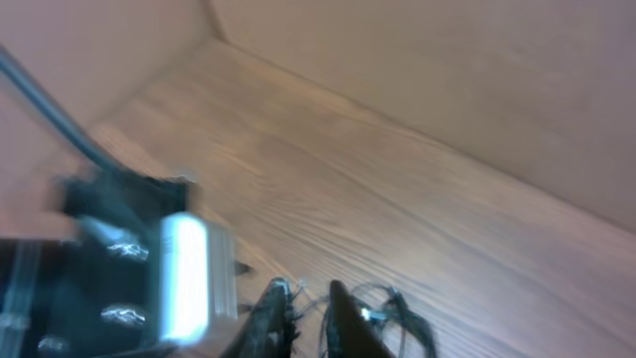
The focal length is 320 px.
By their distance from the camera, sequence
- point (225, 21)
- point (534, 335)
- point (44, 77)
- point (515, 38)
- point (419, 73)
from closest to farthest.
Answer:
point (515, 38)
point (534, 335)
point (419, 73)
point (44, 77)
point (225, 21)

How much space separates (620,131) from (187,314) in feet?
1.770

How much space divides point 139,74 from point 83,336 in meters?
0.882

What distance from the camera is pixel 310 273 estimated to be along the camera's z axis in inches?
21.04

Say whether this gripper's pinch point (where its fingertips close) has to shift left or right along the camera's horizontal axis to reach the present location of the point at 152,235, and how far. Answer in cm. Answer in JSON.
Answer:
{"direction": "left", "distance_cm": 5.8}

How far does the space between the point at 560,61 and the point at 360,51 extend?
0.318m

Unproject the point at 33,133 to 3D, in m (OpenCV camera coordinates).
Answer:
(-0.643, -0.099, 0.727)

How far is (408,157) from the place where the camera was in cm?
62.7

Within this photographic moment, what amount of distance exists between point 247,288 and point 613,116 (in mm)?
569

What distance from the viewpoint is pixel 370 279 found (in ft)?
1.687

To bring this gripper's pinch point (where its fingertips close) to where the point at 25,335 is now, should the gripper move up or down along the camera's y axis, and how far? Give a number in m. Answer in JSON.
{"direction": "down", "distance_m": 0.027}

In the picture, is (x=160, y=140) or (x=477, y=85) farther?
(x=160, y=140)

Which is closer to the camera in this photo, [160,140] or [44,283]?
[44,283]

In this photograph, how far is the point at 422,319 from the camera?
0.472m

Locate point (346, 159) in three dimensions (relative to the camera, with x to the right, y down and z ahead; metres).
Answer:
(0.062, -0.035, 0.646)

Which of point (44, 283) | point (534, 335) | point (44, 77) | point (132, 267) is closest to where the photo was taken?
point (132, 267)

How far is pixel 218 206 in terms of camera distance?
2.073 feet

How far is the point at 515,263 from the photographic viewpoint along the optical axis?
1.623 feet

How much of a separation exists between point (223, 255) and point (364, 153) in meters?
0.548

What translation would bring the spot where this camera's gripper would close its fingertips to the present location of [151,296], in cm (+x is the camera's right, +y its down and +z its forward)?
(-5.4, 0.5, 1.1)

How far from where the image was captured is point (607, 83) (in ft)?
1.246

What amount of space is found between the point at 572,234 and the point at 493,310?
18.6 centimetres

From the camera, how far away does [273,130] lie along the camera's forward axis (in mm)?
717

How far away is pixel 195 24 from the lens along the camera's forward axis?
0.900 meters

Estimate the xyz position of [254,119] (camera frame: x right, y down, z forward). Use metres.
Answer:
(-0.139, -0.132, 0.742)

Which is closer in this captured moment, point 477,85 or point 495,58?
point 495,58

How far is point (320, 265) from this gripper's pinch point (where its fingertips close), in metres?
0.458
